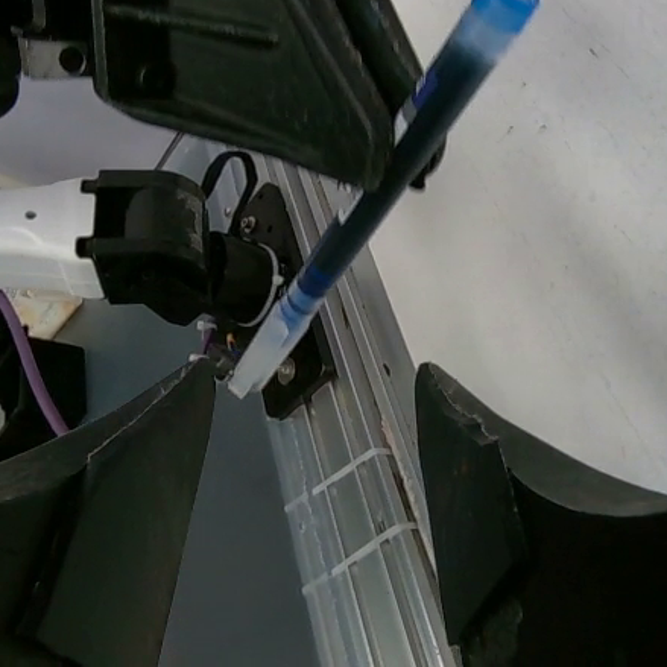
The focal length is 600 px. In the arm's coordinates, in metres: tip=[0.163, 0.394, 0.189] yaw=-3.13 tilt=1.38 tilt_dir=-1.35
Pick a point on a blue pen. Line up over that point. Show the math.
Blue pen: at (505, 5)
Going straight down, the gripper lands at: (611, 457)
Gap right in the picture: about 0.079 m (as if seen from straight overhead; perspective puts the point's pixel left of the landing spot)
Gap up in the picture: about 0.034 m
Picture right, in the arm's axes = (cos(yaw), sin(yaw)) = (cos(-3.13), sin(-3.13)) = (-1.000, -0.012)
Picture up, in the arm's axes = (-sin(yaw), cos(yaw)) = (0.012, -1.000)
Move = gap right * picture right + gap up * picture up = 0.079 * (-1.000, -0.012) + 0.034 * (0.012, -1.000) = (-0.079, -0.035) m
Target = tip + move = (0.163, 0.394) + (-0.079, -0.035) = (0.084, 0.359) m
Distance to move = sqrt((-0.079)^2 + (-0.035)^2) = 0.086 m
Already lined up (within 0.02 m)? 0.086 >= 0.02, so no
